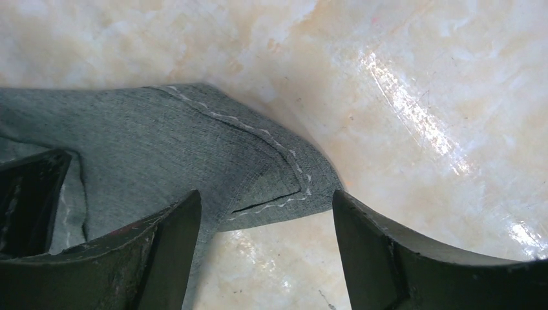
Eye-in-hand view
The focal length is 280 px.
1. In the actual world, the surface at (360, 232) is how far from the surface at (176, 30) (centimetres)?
17.8
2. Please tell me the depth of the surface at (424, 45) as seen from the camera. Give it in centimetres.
16.6
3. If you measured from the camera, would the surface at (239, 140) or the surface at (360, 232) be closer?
surface at (360, 232)
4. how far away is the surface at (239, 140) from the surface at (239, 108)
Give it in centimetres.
2.3
